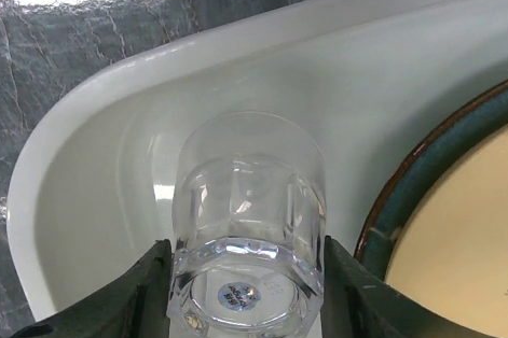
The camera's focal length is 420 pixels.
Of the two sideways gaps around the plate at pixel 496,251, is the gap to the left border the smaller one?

no

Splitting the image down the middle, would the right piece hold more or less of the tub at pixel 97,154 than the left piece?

less

